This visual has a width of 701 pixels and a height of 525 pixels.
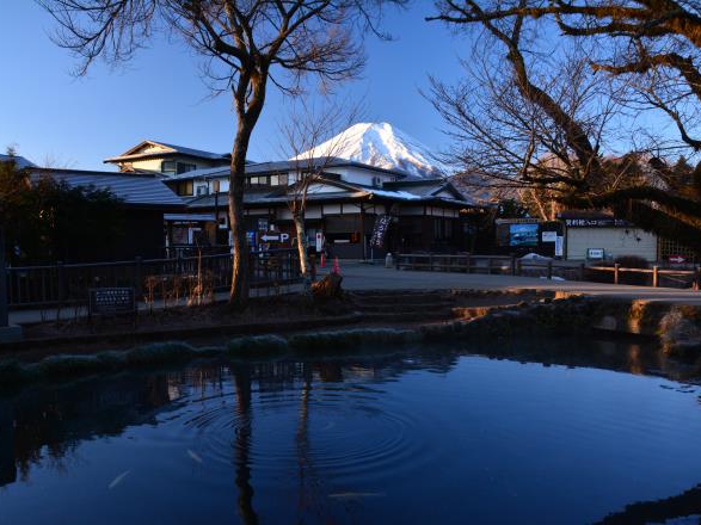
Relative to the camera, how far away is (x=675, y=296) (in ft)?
48.0

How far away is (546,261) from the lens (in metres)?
23.9

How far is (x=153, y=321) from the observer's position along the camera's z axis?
11650 millimetres

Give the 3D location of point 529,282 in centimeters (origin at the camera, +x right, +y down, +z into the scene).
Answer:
(600, 66, 1954)

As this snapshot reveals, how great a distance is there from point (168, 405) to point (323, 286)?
22.0 ft

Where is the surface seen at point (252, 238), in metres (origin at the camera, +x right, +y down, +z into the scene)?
(-5.19, -1.30, 30.55)

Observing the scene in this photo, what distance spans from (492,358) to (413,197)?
23.3 metres

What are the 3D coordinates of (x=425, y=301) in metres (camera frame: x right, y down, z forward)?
(2.01, 1.03, 15.50)

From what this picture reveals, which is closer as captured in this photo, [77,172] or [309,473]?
[309,473]

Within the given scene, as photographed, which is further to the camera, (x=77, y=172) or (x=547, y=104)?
(x=77, y=172)

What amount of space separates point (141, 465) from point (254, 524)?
1.70m

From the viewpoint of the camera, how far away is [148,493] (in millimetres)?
4963

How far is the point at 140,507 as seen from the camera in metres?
4.73

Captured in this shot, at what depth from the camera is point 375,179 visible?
36887mm

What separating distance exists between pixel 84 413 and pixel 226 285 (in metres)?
7.73

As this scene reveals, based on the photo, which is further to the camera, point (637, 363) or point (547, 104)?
point (637, 363)

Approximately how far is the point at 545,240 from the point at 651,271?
15.9 meters

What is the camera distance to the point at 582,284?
18666 mm

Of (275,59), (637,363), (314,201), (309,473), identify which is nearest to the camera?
(309,473)

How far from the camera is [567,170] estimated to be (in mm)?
7398

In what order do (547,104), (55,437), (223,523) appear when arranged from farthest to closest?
(547,104) → (55,437) → (223,523)

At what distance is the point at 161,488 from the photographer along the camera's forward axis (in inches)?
199

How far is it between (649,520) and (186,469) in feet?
13.1
